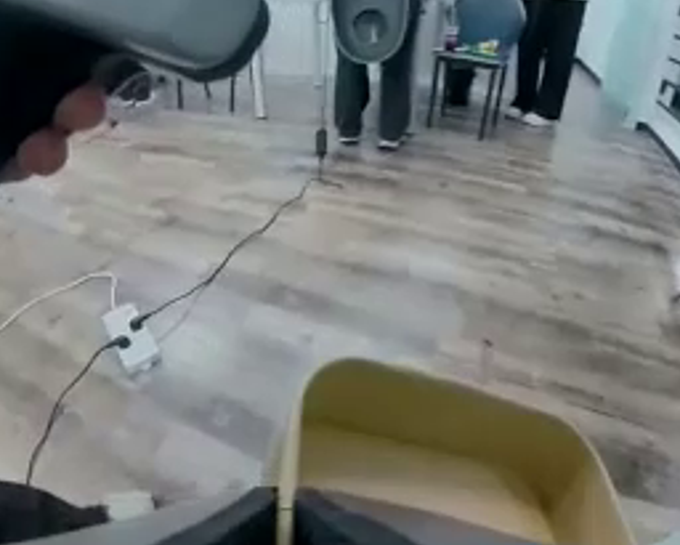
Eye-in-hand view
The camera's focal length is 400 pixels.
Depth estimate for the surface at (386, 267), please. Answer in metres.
It's 1.211 m away.
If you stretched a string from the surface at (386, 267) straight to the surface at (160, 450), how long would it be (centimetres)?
Somewhere around 79.6 cm.
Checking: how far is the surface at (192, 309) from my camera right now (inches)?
It's roughly 41.2 in from the lens.
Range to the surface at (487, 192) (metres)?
1.618 m.
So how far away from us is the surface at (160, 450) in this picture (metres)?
0.724 m.
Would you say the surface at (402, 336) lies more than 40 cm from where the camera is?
yes
